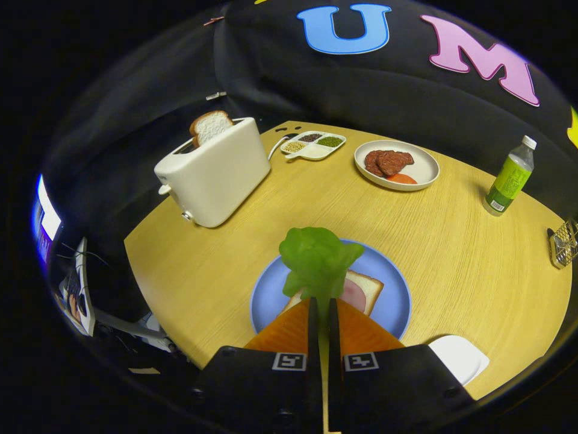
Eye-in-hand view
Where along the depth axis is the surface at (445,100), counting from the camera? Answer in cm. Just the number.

31

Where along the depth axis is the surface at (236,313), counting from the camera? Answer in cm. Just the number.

25

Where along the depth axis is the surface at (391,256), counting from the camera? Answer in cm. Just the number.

26

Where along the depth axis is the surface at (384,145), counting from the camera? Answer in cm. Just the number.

44

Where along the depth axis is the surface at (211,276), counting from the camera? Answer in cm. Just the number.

30

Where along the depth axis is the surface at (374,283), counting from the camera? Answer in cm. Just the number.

21

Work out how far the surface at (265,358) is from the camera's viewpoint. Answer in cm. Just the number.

6

